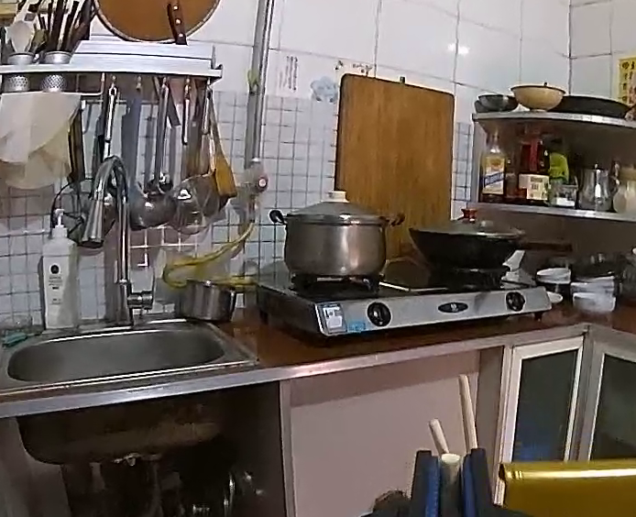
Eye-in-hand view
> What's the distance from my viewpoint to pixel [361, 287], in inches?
Roughly 52.3 in
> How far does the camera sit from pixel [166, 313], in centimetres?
Roughly 144.4 cm
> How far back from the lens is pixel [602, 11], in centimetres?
Roughly 196.4 cm
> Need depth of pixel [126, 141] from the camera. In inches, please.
Roughly 53.5 in
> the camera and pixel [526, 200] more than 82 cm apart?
Yes
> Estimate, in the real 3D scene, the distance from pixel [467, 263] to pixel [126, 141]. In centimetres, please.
Roughly 94.1 cm
